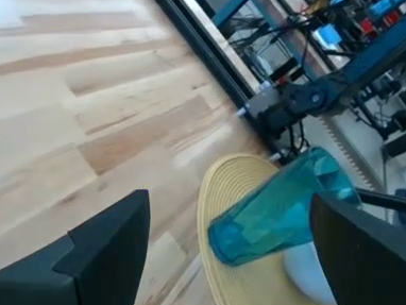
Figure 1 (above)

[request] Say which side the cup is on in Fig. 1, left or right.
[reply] right
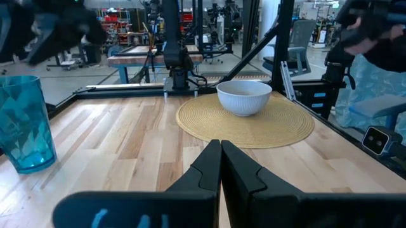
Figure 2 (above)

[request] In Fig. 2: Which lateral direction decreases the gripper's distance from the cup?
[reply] left
